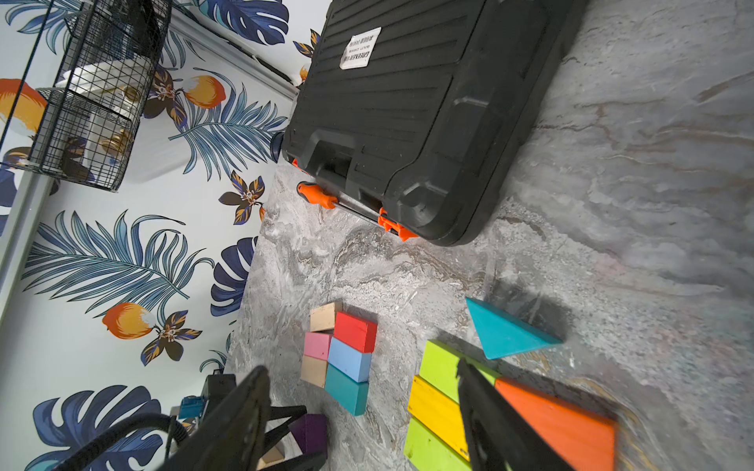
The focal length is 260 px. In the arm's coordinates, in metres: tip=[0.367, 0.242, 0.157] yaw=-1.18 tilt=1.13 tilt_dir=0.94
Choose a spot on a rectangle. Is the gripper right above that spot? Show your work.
Rectangle: pixel (346, 358)
Spot straight below the gripper: (519, 370)
Offset right in the image ~ -0.180 m
Offset up in the image ~ 0.005 m
Image right, in the arm's axes = (cos(yaw), sin(yaw)) = (cos(-1.18), sin(-1.18)) = (0.381, -0.925)
Image up, in the arm's axes = (-sin(yaw), cos(yaw)) = (0.925, 0.381)
Move = offset right * image right + offset up * image up = -0.180 * (0.381, -0.925) + 0.005 * (0.925, 0.381) = (-0.064, 0.168) m
Target = tip + move = (0.367, 0.242) + (-0.064, 0.168) = (0.303, 0.410) m
Length of the move = sqrt((-0.064)**2 + 0.168**2) = 0.180 m
Lined up (within 0.02 m)? 0.180 >= 0.02, so no
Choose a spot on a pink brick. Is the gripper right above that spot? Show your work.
Pink brick: pixel (315, 340)
Spot straight below the gripper: (519, 370)
Offset right in the image ~ -0.249 m
Offset up in the image ~ 0.025 m
Image right, in the arm's axes = (cos(yaw), sin(yaw)) = (cos(-1.18), sin(-1.18)) = (0.381, -0.925)
Image up, in the arm's axes = (-sin(yaw), cos(yaw)) = (0.925, 0.381)
Move = offset right * image right + offset up * image up = -0.249 * (0.381, -0.925) + 0.025 * (0.925, 0.381) = (-0.072, 0.240) m
Target = tip + move = (0.367, 0.242) + (-0.072, 0.240) = (0.295, 0.482) m
Length of the move = sqrt((-0.072)**2 + 0.240**2) = 0.251 m
Lined up (within 0.02 m)? 0.251 >= 0.02, so no
